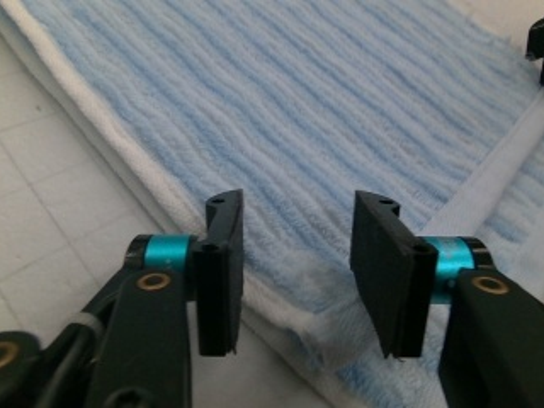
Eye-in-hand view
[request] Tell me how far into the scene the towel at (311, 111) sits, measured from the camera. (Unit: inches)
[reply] Around 6.4 inches.
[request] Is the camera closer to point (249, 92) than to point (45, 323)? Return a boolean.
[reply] false
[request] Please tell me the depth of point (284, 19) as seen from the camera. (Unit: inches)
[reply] The camera is 8.0 inches from point (284, 19).
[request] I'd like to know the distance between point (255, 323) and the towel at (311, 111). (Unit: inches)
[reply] About 3.8 inches apart.
